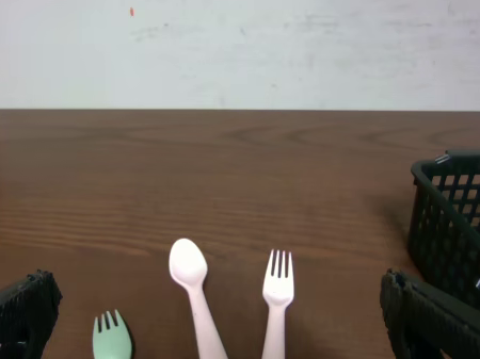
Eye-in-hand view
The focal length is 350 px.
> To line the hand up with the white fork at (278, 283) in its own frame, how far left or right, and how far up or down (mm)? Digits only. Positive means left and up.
[-54, -145]
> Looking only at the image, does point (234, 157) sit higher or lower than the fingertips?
higher
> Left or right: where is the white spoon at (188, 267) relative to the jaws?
left
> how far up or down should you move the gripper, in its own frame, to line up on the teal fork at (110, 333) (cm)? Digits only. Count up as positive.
-14.8
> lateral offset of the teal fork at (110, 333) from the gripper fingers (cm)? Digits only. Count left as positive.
7.7
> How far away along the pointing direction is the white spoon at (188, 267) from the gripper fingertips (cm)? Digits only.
16.5
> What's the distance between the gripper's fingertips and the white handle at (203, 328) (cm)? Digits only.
18.2
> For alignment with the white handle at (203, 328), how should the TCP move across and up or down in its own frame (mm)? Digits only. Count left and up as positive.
[9, -148]
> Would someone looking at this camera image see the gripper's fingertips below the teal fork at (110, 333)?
no
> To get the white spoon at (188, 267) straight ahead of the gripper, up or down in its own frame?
down
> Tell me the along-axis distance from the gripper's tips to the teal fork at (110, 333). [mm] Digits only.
102
